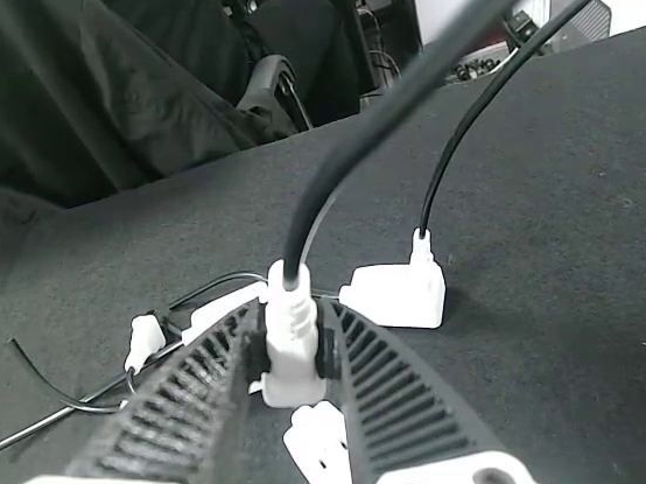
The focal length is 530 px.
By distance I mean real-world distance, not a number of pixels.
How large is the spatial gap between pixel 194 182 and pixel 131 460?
37.3 cm

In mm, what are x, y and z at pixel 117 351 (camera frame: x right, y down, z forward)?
(-134, 72, 349)

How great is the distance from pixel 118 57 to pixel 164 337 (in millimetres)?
225

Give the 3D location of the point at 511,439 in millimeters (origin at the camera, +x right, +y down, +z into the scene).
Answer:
(80, 84, 225)

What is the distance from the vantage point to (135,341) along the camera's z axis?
31.5 centimetres

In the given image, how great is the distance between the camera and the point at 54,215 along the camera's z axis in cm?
49.0

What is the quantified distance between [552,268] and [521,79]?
0.169m

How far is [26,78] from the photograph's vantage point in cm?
40.9

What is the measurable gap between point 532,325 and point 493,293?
0.089ft

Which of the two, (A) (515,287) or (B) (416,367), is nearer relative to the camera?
(B) (416,367)

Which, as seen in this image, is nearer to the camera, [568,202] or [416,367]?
[416,367]

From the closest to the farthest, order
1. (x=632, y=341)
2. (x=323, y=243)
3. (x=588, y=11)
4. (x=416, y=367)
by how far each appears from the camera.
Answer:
(x=416, y=367)
(x=632, y=341)
(x=323, y=243)
(x=588, y=11)

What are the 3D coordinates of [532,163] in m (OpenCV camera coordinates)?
(0.128, -0.048, 0.323)

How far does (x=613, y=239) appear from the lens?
0.269m

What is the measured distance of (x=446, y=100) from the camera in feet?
1.289

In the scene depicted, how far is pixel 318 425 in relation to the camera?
24.3 centimetres

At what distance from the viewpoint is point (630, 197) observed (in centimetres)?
28.2

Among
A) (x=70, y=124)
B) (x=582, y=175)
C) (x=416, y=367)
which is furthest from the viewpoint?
(x=70, y=124)

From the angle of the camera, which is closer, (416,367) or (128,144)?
(416,367)

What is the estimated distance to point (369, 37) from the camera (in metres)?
1.669

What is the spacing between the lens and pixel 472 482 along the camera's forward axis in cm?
7.8
